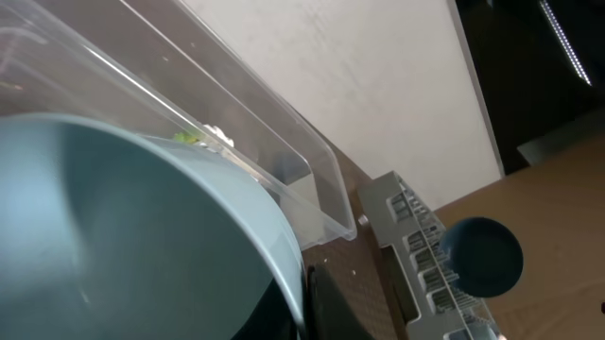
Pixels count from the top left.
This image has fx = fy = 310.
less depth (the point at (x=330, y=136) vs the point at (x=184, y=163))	the point at (x=184, y=163)
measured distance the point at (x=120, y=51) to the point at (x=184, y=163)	246 mm
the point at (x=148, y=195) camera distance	120 mm
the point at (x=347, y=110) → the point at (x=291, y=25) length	245 mm
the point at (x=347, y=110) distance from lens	707 mm
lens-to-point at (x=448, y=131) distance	852 mm
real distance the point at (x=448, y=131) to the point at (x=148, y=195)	873 mm
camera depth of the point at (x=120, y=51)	259 mm
